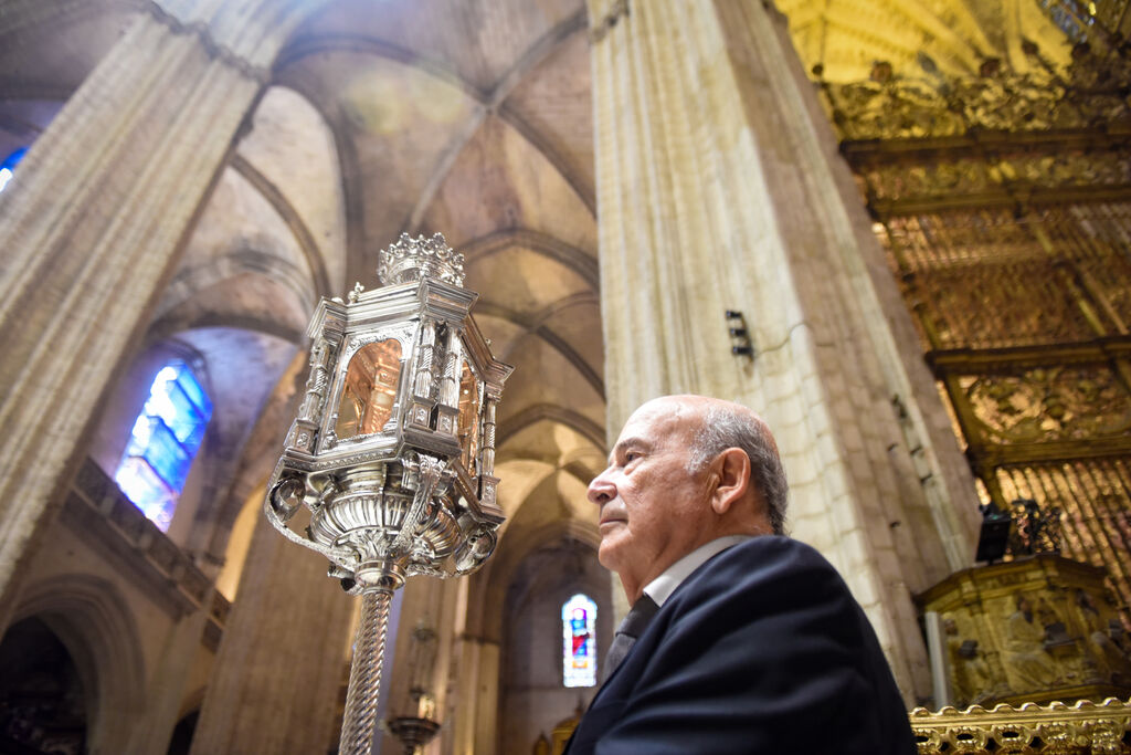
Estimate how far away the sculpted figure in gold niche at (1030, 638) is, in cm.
268.6
